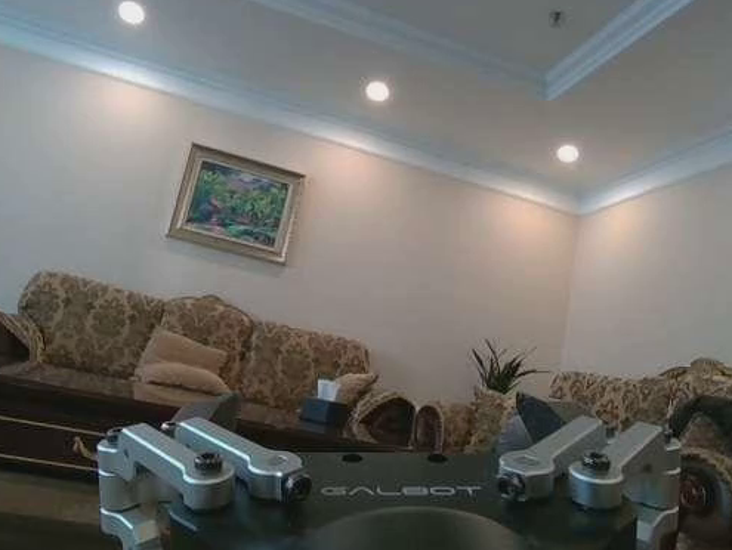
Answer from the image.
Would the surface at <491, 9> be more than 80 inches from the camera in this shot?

Yes

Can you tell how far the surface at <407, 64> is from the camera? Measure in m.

Maybe 3.42 metres.

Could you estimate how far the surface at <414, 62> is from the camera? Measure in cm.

Its depth is about 338 centimetres.

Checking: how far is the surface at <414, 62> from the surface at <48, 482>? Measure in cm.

Roughly 286 centimetres.

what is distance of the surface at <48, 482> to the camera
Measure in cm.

It's 243 centimetres away.

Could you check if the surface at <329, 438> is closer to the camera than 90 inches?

Yes

